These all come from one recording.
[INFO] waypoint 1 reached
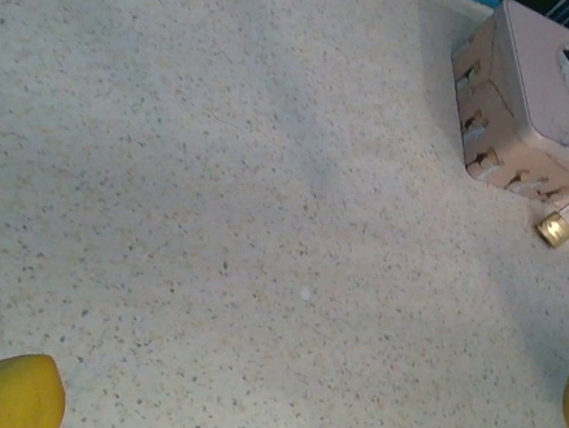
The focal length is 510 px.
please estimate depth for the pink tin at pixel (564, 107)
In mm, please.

467 mm

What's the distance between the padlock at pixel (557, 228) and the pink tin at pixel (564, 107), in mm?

120 mm

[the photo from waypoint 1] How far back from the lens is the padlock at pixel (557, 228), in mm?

498 mm

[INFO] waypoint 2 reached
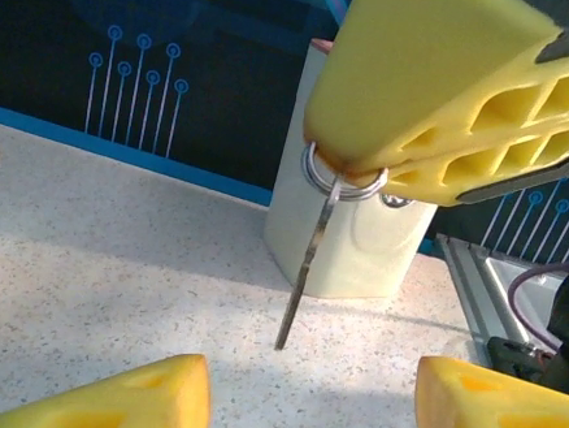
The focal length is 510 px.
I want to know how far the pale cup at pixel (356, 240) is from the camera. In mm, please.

429 mm

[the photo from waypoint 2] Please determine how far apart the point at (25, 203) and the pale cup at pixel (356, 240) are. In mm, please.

297 mm

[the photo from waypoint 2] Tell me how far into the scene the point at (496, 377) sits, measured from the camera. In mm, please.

79 mm

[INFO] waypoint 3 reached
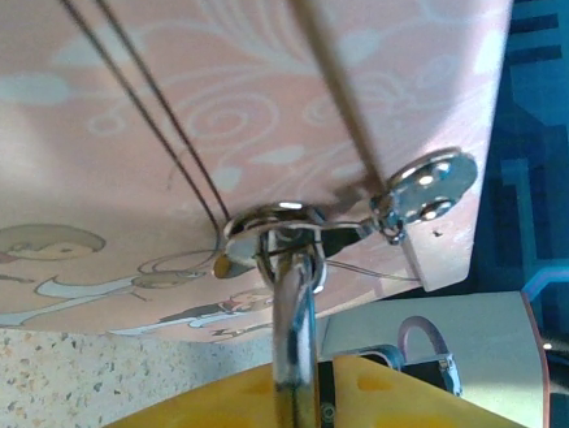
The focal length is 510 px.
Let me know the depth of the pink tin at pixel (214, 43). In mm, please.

49 mm

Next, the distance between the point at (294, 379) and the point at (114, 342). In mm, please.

147 mm

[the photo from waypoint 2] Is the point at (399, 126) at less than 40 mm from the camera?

no

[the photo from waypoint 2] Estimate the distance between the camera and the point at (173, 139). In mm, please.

653 mm

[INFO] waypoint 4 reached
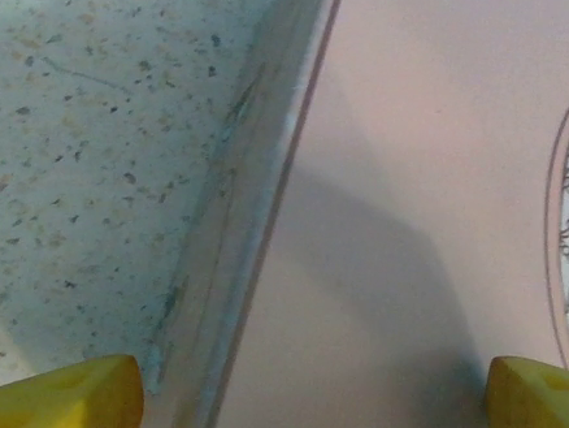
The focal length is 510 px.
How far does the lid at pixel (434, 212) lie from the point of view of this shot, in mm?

97 mm

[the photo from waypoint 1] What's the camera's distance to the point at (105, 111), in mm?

365 mm

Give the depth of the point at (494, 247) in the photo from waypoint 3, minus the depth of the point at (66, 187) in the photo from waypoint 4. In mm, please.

507 mm

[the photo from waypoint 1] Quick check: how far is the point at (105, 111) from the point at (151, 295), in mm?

138 mm

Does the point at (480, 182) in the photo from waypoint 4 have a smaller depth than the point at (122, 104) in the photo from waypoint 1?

yes

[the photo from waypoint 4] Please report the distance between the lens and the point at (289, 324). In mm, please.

84 mm

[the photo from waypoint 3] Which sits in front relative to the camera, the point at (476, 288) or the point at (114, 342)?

the point at (114, 342)

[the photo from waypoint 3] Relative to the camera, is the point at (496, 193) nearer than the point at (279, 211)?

no

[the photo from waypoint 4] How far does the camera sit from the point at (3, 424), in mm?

72 mm

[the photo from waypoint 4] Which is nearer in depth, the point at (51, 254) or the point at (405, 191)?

the point at (405, 191)

